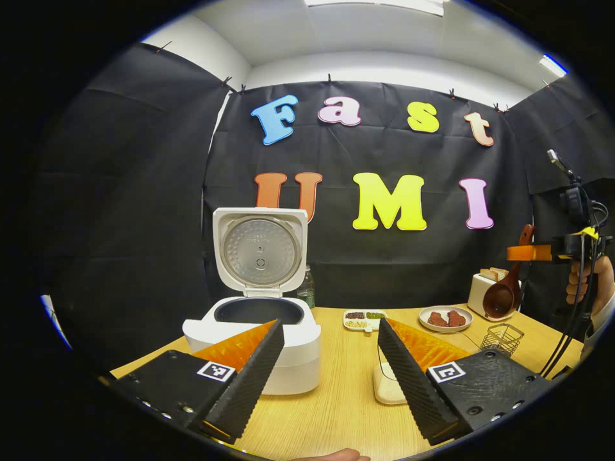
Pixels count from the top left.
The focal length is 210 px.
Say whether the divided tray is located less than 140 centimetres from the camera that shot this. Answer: yes
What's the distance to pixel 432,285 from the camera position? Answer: 74.5 centimetres
